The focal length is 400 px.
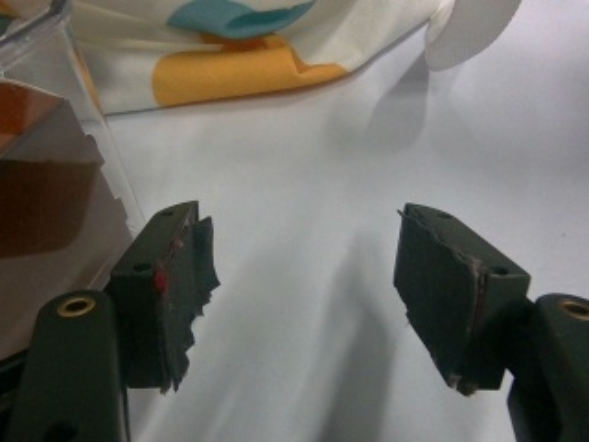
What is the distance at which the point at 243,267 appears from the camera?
4.94 inches

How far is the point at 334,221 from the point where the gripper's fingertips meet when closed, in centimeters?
2.9

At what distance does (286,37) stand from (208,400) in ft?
0.480

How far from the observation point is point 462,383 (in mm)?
76

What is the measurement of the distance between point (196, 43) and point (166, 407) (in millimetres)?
136

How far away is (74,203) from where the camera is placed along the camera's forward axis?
8.6cm

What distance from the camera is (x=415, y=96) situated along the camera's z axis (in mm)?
182

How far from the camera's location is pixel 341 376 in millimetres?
109

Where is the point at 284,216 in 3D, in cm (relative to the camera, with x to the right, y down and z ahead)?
(-0.4, -0.2, 13.8)

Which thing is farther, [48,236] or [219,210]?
[219,210]

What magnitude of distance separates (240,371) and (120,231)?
0.049 m

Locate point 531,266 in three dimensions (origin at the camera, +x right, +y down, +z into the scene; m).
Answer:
(0.076, 0.015, 0.134)

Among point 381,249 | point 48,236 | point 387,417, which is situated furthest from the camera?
point 381,249

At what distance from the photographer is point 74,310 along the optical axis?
0.203 feet

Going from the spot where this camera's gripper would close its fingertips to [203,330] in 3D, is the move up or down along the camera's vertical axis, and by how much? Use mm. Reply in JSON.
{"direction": "down", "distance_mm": 29}

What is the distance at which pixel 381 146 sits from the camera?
0.162 meters

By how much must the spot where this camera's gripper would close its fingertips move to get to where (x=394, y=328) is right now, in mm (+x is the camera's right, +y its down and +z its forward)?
(28, 29, 6)

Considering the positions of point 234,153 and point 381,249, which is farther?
point 234,153

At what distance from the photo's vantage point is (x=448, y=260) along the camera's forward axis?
0.078m

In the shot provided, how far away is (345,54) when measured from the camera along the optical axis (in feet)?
0.587

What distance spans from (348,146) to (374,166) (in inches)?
0.54

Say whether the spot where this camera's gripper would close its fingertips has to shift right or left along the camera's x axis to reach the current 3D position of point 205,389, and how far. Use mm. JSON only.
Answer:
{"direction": "left", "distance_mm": 25}

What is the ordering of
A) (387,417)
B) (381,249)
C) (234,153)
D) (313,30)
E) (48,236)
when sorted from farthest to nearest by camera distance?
(313,30) → (234,153) → (381,249) → (387,417) → (48,236)

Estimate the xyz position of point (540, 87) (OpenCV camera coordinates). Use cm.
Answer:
(11.3, -6.2, 19.3)

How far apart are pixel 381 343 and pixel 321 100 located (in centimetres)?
10.7

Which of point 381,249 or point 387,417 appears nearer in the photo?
point 387,417
